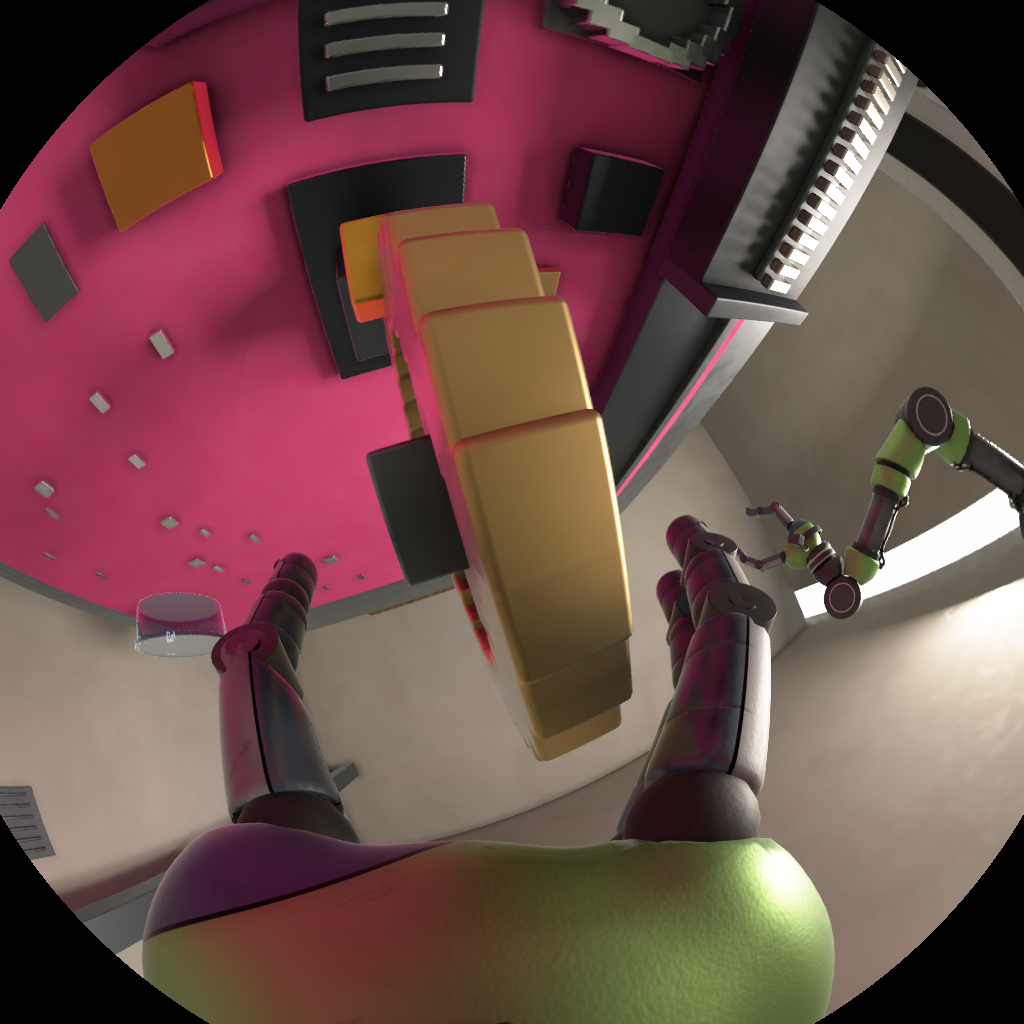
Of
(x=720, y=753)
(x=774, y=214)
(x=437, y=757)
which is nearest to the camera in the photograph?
(x=720, y=753)

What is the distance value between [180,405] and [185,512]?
0.17m

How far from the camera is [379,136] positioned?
0.343 feet

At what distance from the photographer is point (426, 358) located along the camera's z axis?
0.139 ft

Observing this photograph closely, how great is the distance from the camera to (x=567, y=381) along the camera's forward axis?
0.155 ft

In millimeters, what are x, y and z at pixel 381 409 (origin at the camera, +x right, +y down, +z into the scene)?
(-121, -95, 308)

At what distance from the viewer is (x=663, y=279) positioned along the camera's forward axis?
0.24 metres

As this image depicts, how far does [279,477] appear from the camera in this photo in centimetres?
32.2

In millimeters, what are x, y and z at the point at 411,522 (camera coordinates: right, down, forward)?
(-30, 3, 104)

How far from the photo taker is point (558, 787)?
134.2cm

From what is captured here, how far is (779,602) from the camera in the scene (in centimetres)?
184.9

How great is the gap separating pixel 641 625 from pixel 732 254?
1.81 metres

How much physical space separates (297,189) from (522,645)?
22.7 centimetres

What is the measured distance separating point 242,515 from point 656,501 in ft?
6.83

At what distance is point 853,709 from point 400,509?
1534mm

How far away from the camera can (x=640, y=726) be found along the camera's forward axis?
1.50 m

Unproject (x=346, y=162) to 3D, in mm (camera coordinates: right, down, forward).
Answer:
(-89, -188, 112)

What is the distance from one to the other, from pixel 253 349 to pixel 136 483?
0.21 m

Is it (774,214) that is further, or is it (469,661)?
(469,661)

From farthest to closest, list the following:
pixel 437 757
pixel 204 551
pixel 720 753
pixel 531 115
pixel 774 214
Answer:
pixel 437 757
pixel 204 551
pixel 774 214
pixel 531 115
pixel 720 753

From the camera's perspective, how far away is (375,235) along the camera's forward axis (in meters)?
0.09

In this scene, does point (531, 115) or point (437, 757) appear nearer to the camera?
point (531, 115)

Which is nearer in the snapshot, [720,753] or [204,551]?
[720,753]
